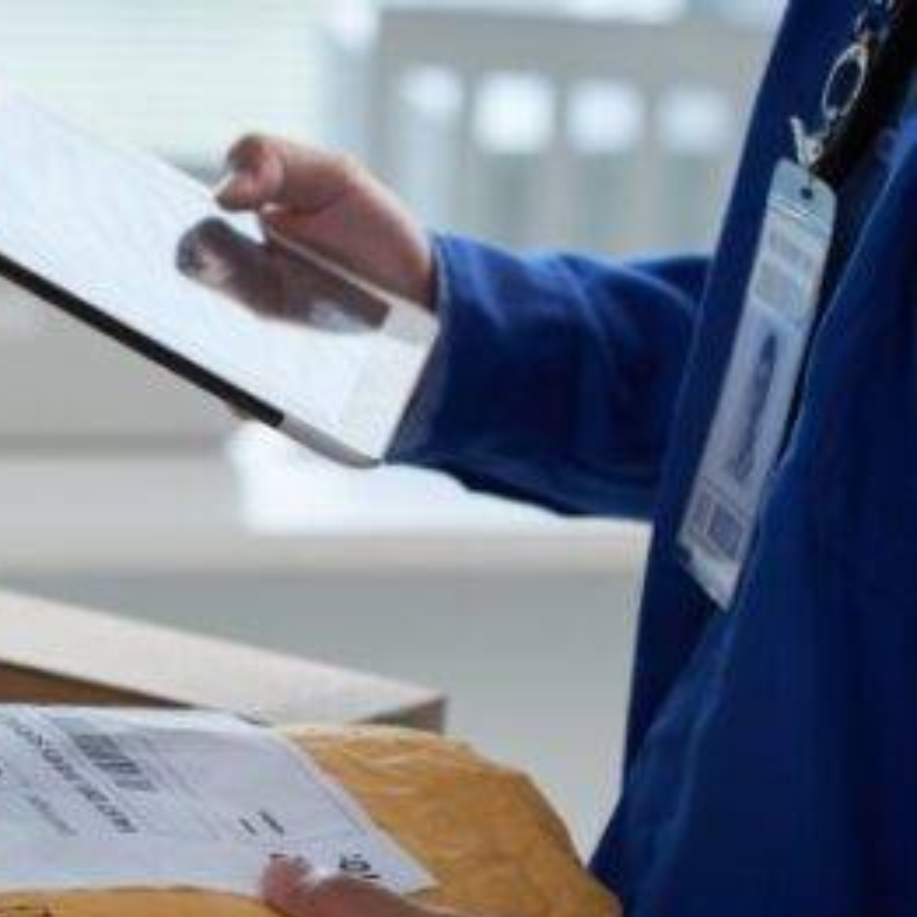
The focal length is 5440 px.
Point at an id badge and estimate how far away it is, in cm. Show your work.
Pixel: (757, 379)
Edge pixels: (708, 593), (810, 176)
Span in the image = √((810 - 708)² + (593 - 176)²) = 429 px
Physical span ≈ 14.3 cm
Distance = focal length × physical span / span in the image = 5440 × 14.3 / 429 = 181.3 cm
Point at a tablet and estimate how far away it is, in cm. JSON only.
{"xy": [162, 267], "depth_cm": 189.1}
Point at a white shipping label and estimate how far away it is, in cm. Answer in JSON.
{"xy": [64, 799], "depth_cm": 168.6}
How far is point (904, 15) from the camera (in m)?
1.769
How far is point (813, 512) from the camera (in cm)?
170.7
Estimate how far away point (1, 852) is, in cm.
164.2
